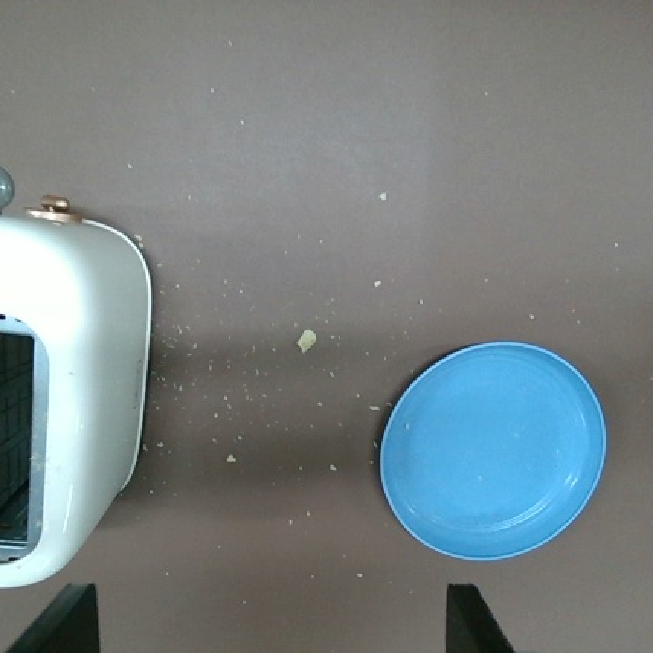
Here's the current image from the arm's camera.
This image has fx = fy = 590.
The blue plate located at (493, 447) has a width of 19.9 cm.
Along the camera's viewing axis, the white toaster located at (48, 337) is 32.3 cm out.
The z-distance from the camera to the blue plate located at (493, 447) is 52.9 cm.
